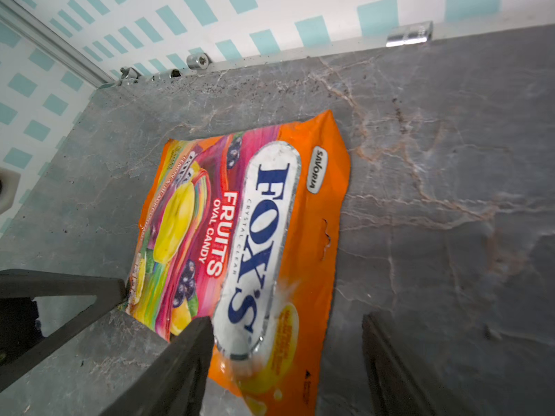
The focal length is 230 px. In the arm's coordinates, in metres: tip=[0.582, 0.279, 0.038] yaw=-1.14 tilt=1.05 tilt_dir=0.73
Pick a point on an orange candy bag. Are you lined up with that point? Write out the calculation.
Orange candy bag: pixel (239, 221)
Spot straight below the gripper: (288, 335)
Error right in the image ≈ -0.025 m
Error up in the image ≈ 0.049 m
Image right, in the arm's axes = (cos(yaw), sin(yaw)) = (cos(-1.14), sin(-1.14)) = (0.418, -0.909)
Image up, in the arm's axes = (-sin(yaw), cos(yaw)) = (0.909, 0.418)
Move = error right × image right + error up × image up = -0.025 × (0.418, -0.909) + 0.049 × (0.909, 0.418) = (0.034, 0.043) m
New position = tip + move = (0.582, 0.279) + (0.034, 0.043) = (0.616, 0.322) m
Distance to move = √(0.034² + 0.043²) = 0.055 m
Lined up (within 0.02 m)? 0.055 ≥ 0.02, so no
